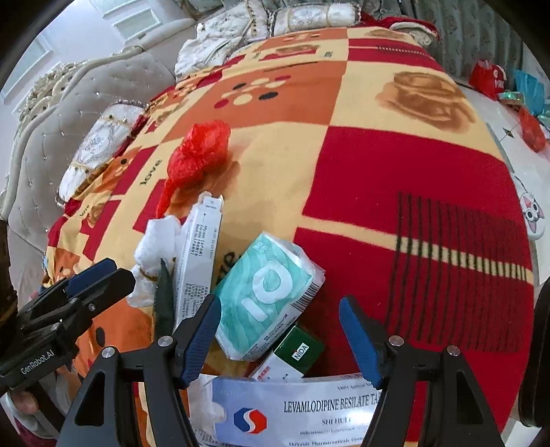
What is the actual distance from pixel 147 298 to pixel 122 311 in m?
0.09

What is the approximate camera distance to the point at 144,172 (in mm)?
317

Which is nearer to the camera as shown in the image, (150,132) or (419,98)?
(419,98)

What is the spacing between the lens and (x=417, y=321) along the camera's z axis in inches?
4.33

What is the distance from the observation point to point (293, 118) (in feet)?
0.76

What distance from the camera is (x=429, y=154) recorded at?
154 millimetres

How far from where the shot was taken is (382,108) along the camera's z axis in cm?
19.9

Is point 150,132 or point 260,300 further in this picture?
point 150,132

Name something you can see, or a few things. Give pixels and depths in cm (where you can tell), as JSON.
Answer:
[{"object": "blue-and-white pill box", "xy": [309, 413], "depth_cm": 8.3}, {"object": "black bin", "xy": [540, 360]}, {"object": "teal tissue pack", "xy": [268, 295], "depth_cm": 12.0}, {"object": "small green carton", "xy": [300, 350], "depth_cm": 11.2}]

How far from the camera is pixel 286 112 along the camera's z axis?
24.4 cm

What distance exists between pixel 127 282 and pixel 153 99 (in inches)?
51.74

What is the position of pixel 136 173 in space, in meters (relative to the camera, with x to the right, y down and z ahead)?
(-0.275, -0.139, 0.333)

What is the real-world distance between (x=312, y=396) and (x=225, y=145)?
0.807 ft

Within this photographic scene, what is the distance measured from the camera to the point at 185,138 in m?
0.20

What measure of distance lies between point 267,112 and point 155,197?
0.20 metres

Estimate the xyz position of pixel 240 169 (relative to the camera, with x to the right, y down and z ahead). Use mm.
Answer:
(-39, -82, 218)

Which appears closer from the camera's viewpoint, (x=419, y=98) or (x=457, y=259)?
(x=457, y=259)

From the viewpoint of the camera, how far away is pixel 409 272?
0.12 metres
